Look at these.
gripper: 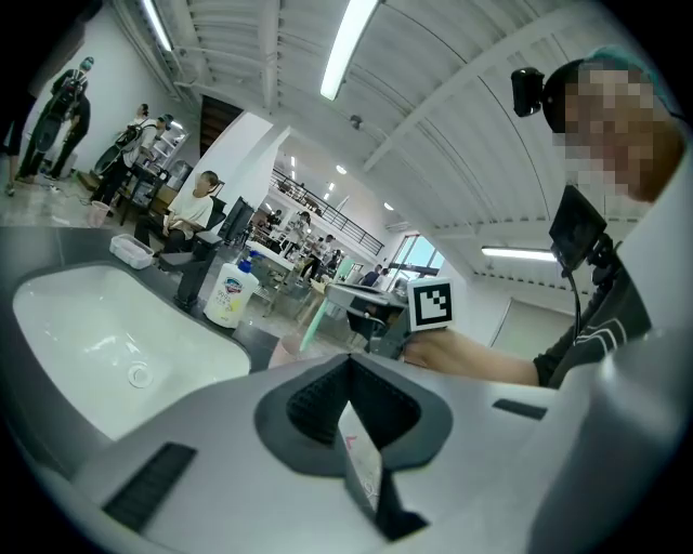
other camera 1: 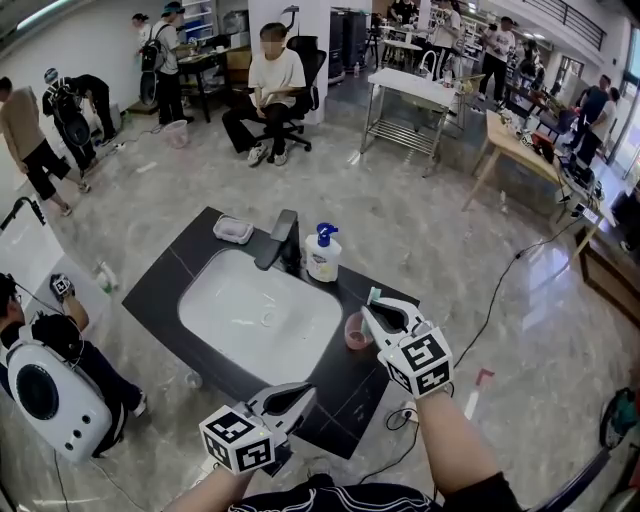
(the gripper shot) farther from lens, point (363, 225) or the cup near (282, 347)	point (363, 225)
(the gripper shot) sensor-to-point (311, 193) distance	13.0 feet
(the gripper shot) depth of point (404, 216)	9.0 feet
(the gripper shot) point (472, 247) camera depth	9.0 feet
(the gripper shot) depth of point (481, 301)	10.2 feet
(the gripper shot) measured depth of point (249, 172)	6.3 feet
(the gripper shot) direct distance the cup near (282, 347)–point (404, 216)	9.8 feet
